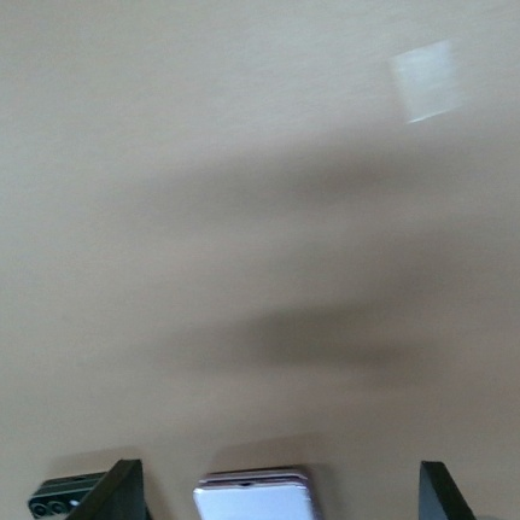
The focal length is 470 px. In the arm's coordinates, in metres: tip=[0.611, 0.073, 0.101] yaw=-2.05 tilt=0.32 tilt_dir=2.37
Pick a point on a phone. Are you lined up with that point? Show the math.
Phone: at (261, 515)
Going straight down, the gripper lands at: (310, 331)
Error right in the image ≈ -0.033 m
Error up in the image ≈ -0.125 m
Image right, in the arm's axes = (cos(yaw), sin(yaw)) = (cos(-2.05), sin(-2.05)) = (-0.461, -0.887)
Image up, in the arm's axes = (-sin(yaw), cos(yaw)) = (0.887, -0.461)
Move = error right × image right + error up × image up = -0.033 × (-0.461, -0.887) + (-0.125) × (0.887, -0.461) = (-0.096, 0.087) m
Goal = tip + move = (0.611, 0.073) + (-0.096, 0.087) = (0.515, 0.160) m
Distance to move = √((-0.096)² + 0.087²) = 0.130 m
Lined up (within 0.02 m)? 0.130 ≥ 0.02, so no
